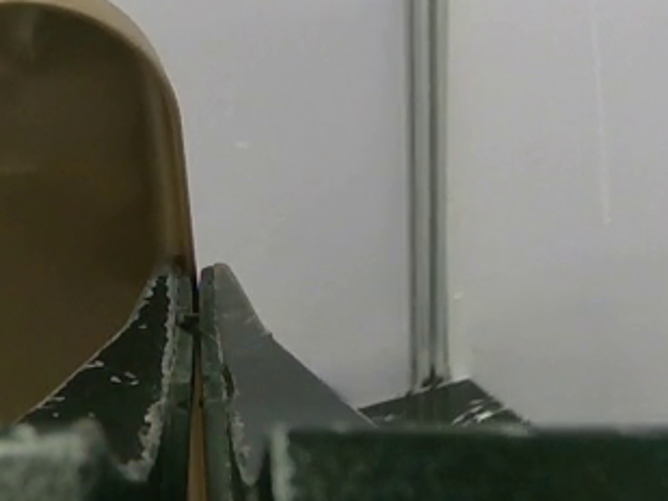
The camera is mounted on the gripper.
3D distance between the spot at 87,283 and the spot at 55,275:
0.5 cm
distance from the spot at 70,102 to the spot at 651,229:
60.3 cm
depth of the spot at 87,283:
13.3 cm
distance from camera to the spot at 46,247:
12.7 cm
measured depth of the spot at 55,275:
13.0 cm
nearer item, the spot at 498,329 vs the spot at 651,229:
the spot at 651,229
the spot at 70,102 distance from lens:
11.5 cm
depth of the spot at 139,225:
13.0 cm
